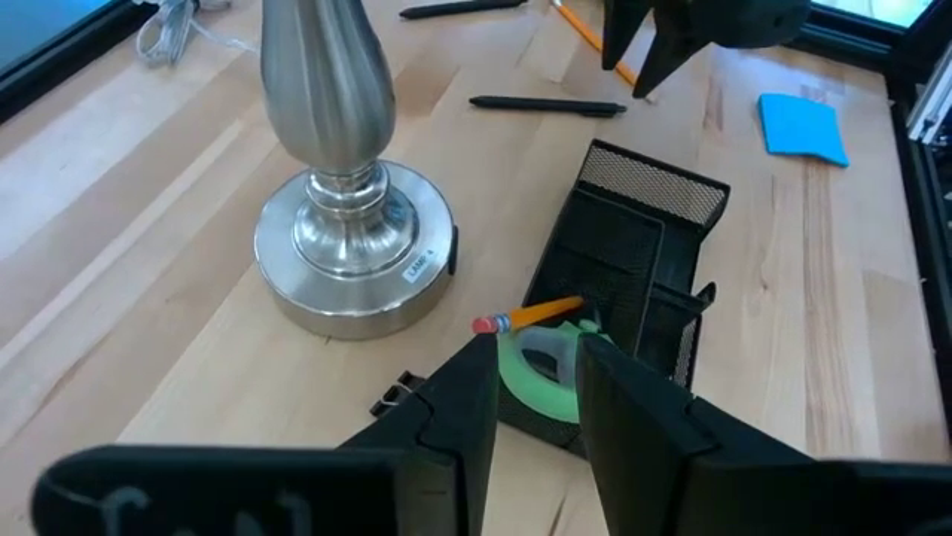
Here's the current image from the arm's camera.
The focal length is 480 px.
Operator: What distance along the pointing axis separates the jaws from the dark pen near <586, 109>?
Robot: 366 mm
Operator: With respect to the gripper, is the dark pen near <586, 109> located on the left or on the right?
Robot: Right
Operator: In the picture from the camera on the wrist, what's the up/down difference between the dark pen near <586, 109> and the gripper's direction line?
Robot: Up: 46 mm
